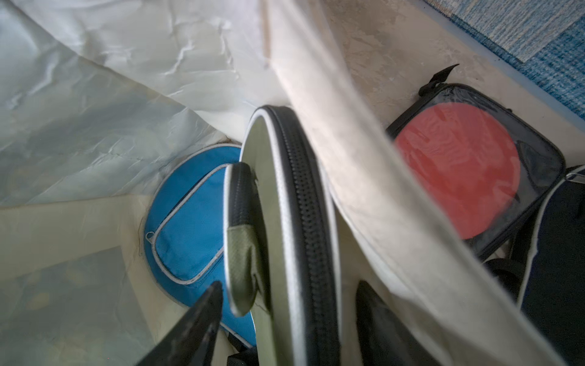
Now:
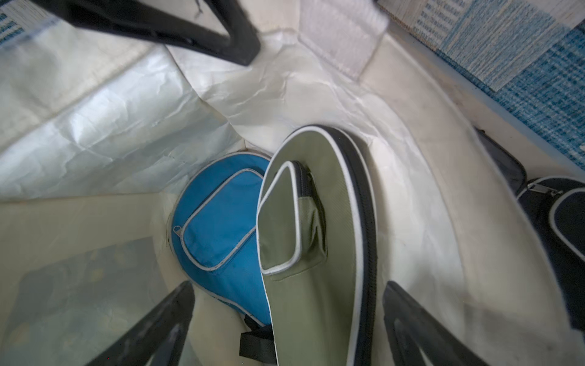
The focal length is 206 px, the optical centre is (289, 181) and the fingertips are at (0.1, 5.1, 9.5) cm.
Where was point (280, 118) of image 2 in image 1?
[244, 101]
